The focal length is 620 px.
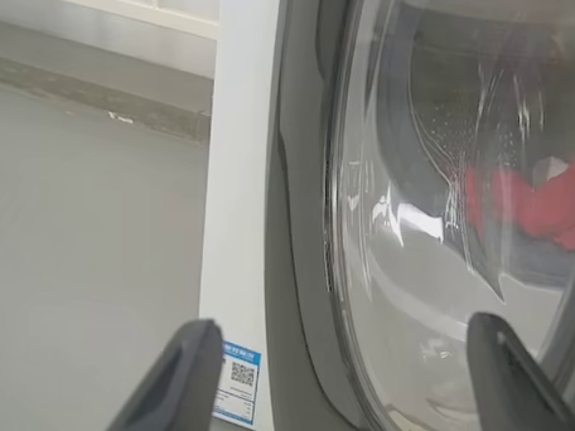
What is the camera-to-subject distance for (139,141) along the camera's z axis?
1235 mm

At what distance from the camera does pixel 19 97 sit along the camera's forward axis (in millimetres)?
1319

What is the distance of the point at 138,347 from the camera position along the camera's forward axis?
77.1 cm

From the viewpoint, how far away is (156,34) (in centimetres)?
138.9

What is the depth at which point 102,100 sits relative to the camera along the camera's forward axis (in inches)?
50.69

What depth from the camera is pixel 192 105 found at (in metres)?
1.25

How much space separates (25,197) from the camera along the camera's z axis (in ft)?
3.29

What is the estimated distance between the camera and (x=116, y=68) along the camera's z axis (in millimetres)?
1354

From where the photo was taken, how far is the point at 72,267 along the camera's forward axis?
34.37 inches
